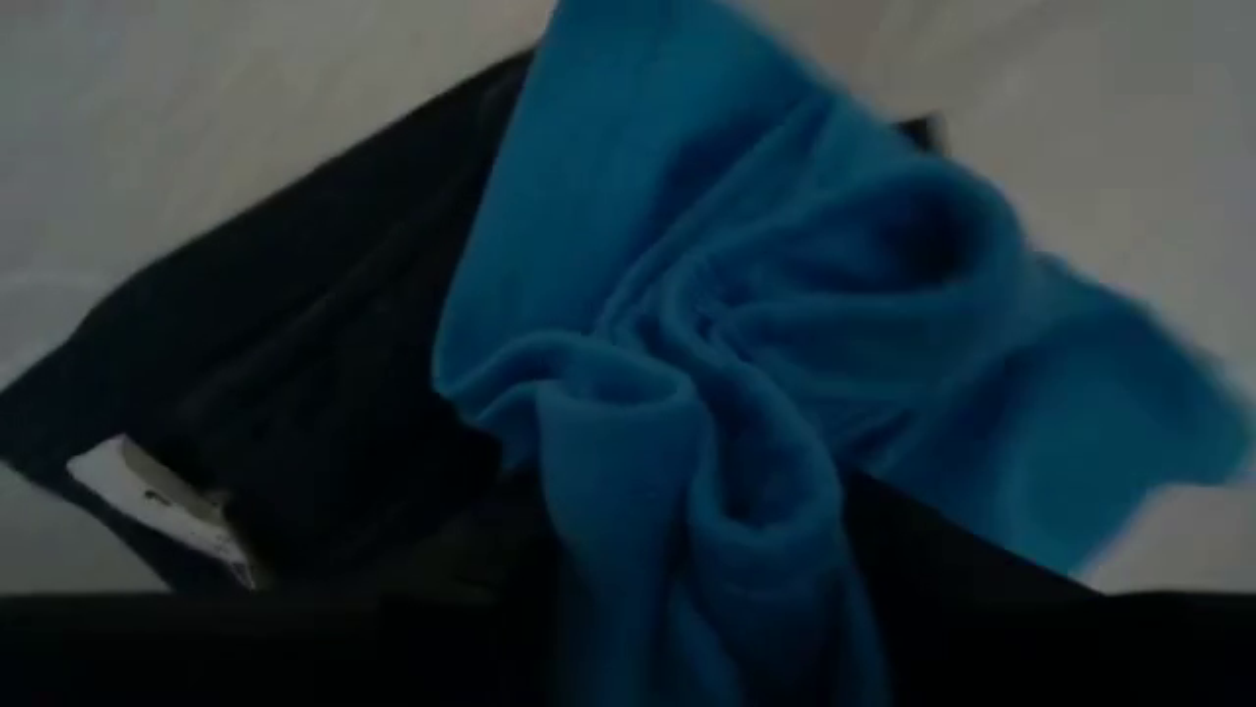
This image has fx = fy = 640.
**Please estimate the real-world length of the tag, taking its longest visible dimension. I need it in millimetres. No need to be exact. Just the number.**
45

